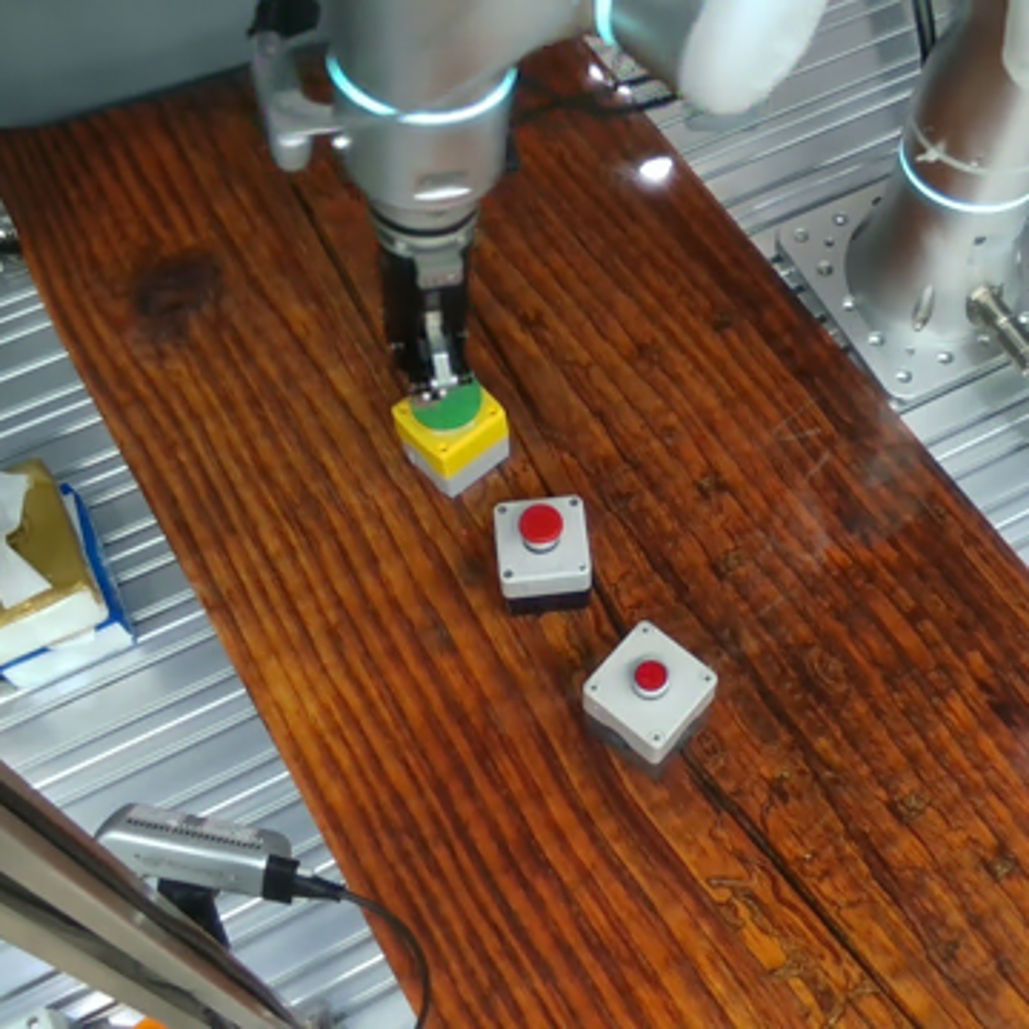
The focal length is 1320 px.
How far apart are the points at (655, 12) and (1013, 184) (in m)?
0.48
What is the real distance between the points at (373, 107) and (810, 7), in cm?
24.0
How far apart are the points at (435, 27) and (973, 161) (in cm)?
52.8
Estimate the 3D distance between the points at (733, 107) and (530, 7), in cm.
11.8
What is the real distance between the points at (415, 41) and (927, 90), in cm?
50.9
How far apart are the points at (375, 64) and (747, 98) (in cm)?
19.5
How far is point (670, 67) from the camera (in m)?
0.69
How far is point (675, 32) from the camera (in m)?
0.67
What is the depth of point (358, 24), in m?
0.66
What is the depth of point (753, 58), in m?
0.68
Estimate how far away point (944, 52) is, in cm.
99.7
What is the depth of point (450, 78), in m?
0.69
